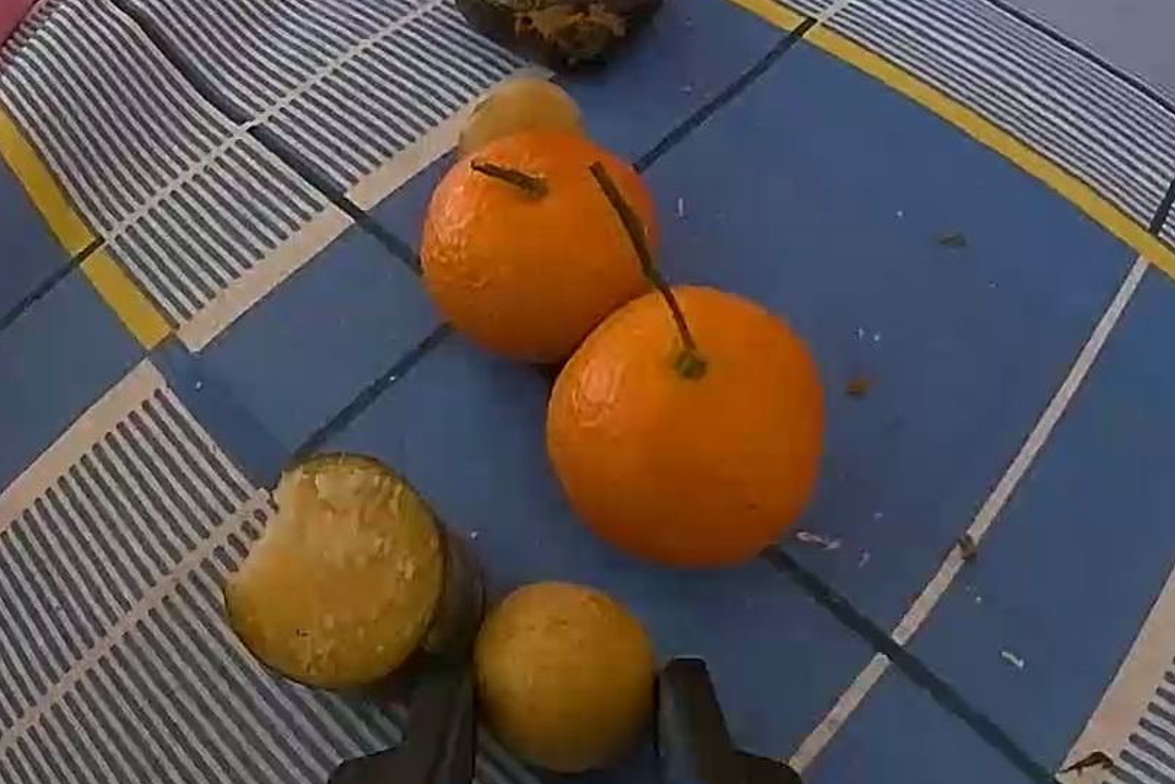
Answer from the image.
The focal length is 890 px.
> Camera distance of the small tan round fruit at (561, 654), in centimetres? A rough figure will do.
It's 11 centimetres away.
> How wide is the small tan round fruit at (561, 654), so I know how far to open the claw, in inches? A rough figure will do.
Somewhere near 1 inch.
